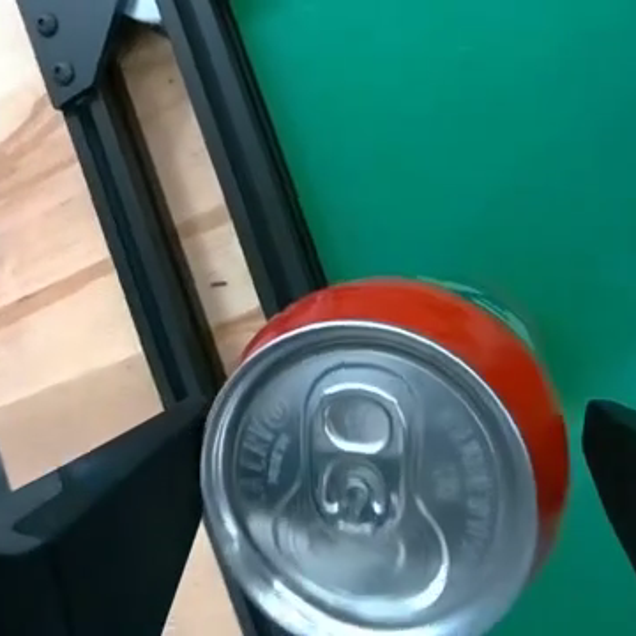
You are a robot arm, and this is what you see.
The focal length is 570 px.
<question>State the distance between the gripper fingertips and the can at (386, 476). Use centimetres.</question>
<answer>I estimate 2.7 centimetres.</answer>
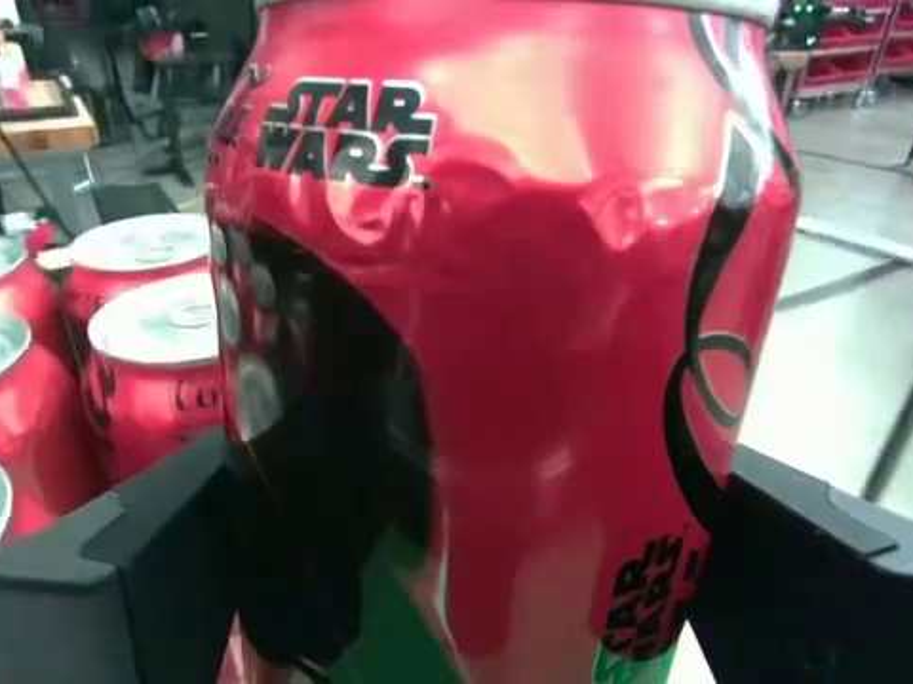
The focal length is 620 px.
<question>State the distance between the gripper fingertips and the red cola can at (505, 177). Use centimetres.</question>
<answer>I estimate 6.5 centimetres.</answer>
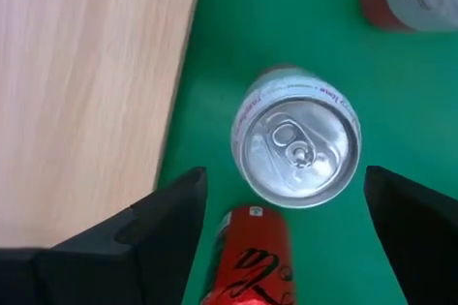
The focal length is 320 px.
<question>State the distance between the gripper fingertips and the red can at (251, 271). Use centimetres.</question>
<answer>I estimate 11.9 centimetres.</answer>
